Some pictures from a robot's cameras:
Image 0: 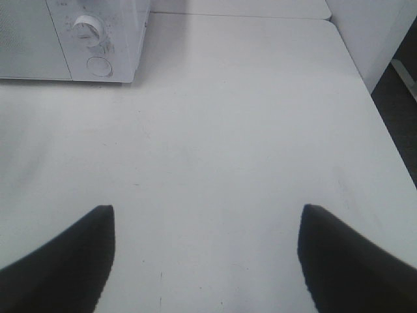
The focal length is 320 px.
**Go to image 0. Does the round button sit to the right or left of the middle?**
left

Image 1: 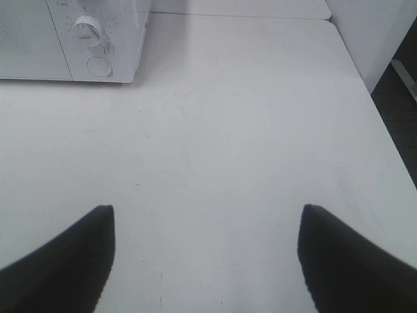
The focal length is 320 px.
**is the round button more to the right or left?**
left

